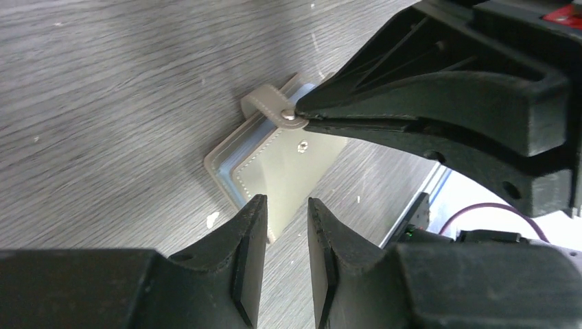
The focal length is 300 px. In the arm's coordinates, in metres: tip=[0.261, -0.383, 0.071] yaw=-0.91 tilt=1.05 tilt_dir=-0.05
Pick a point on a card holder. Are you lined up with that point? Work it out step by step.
Card holder: at (273, 157)
Going straight down, the gripper lands at: (231, 189)
Error right in the image ≈ 0.017 m
Error up in the image ≈ 0.019 m
Image right, in the arm's axes = (cos(yaw), sin(yaw)) = (cos(-0.91), sin(-0.91)) = (0.614, -0.790)
Image up, in the arm's axes = (-sin(yaw), cos(yaw)) = (0.790, 0.614)
Move = error right × image right + error up × image up = 0.017 × (0.614, -0.790) + 0.019 × (0.790, 0.614) = (0.025, -0.002) m
New position = tip + move = (0.261, -0.383) + (0.025, -0.002) = (0.286, -0.385) m
Length of the move = √(0.025² + (-0.002)²) = 0.025 m
Lined up (within 0.02 m)? 0.025 ≥ 0.02, so no
